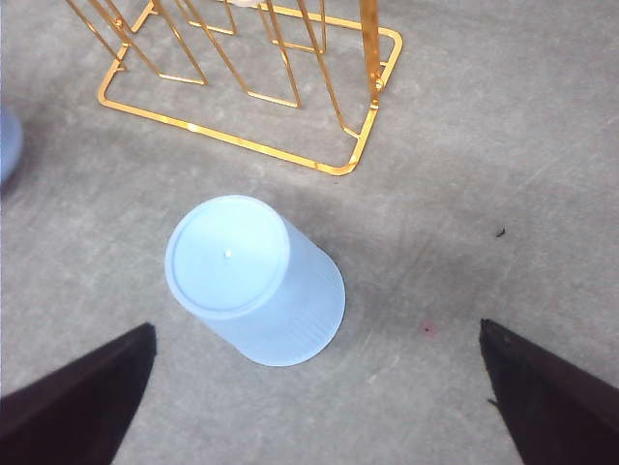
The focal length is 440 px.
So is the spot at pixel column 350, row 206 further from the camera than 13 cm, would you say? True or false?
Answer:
true
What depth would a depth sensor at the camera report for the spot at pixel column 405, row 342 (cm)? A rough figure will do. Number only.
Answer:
27
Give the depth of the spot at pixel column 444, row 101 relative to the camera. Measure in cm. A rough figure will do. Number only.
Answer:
32
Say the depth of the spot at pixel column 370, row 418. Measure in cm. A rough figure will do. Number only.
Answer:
26
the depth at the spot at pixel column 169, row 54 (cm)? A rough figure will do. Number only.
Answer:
37
